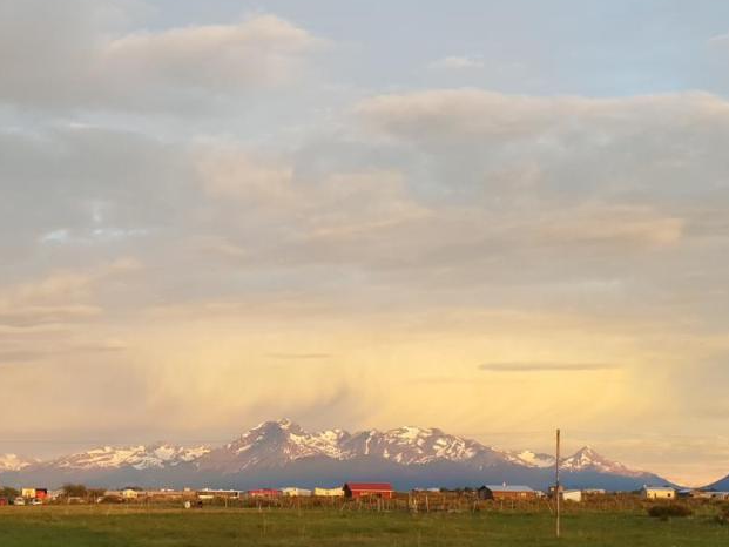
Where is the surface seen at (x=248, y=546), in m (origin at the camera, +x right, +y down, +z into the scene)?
(-4.75, 11.23, 40.10)

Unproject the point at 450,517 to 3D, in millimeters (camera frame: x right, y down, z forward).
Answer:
(5827, 16912, 69406)

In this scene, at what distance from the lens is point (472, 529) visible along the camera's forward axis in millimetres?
52479

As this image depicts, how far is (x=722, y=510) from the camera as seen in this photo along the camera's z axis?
230 feet

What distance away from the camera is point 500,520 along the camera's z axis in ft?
209

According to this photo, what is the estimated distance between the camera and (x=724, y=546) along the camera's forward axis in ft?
132

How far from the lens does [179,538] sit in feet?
150

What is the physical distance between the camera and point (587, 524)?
59.7 metres

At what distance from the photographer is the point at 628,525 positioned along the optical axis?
5874cm

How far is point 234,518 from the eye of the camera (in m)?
71.9

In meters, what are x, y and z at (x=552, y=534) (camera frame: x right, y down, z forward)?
(8.77, 12.42, 48.06)

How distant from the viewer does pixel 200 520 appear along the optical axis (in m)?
66.6
